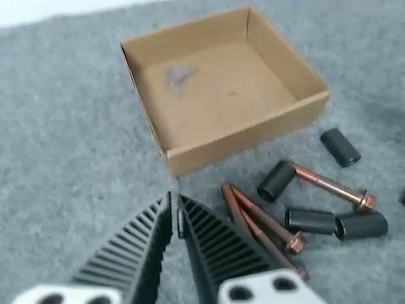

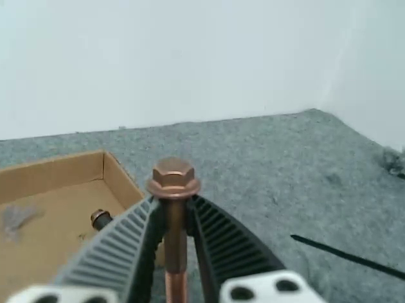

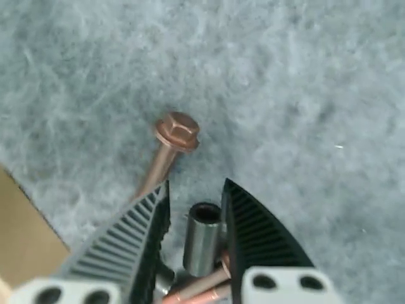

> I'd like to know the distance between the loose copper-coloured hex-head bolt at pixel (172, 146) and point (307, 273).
approx. 7.3 centimeters
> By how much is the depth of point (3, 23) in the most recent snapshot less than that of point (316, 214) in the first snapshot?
9.6 centimeters
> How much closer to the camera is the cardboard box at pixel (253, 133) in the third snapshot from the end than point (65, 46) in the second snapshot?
12.6 centimeters
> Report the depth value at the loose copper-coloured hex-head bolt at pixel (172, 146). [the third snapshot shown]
approx. 12.5 centimeters
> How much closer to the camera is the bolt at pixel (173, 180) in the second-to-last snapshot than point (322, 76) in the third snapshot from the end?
17.1 centimeters
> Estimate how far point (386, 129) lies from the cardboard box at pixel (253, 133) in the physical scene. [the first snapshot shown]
approx. 11.7 centimeters
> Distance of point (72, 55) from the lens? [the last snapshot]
approx. 11.9 centimeters
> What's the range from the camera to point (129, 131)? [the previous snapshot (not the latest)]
approx. 44.5 centimeters
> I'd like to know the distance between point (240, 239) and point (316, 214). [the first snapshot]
approx. 13.7 centimeters
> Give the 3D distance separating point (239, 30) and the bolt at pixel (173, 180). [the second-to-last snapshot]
approx. 42.7 centimeters
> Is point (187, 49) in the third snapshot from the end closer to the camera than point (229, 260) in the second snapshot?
no
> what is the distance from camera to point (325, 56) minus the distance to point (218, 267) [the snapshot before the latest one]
approx. 55.0 centimeters
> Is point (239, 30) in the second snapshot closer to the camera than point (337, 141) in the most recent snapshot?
no
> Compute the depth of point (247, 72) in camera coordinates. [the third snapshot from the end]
approx. 29.2 centimeters
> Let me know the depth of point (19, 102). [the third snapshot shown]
approx. 12.8 centimeters
